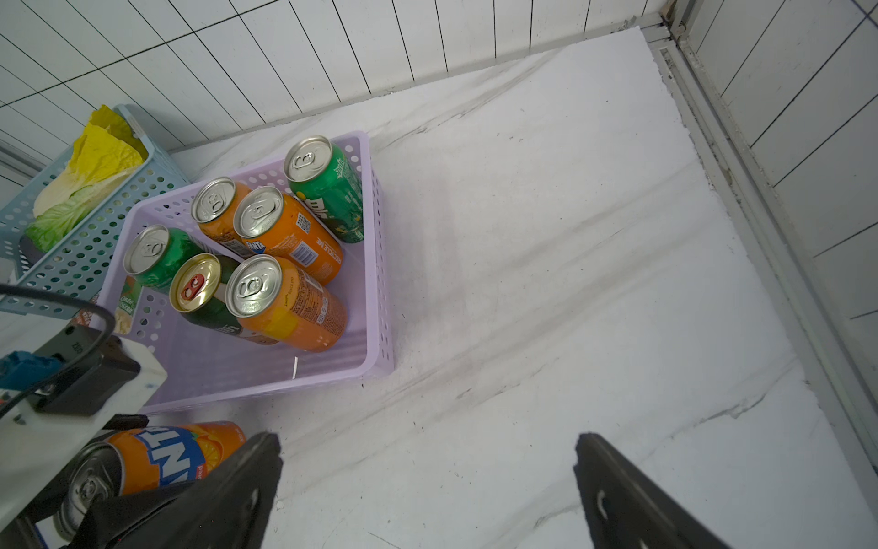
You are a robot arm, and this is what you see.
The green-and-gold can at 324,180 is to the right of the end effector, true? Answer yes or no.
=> No
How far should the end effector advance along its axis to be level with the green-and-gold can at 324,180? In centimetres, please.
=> 24.3cm
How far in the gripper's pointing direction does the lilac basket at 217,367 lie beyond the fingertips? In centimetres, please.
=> 22.5cm
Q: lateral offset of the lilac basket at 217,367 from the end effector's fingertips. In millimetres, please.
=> Left by 259mm
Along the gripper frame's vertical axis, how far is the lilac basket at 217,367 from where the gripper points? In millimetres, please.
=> Down by 175mm
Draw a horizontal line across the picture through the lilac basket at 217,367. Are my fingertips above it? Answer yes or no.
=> No
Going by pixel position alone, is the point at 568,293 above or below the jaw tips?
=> Above
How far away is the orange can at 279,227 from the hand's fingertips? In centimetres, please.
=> 25.4cm
